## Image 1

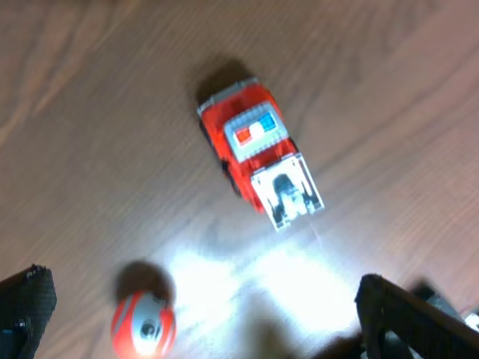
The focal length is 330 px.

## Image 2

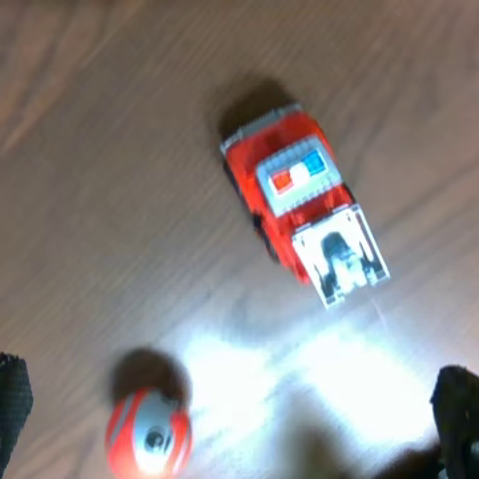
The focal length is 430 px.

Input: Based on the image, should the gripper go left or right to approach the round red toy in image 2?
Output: left
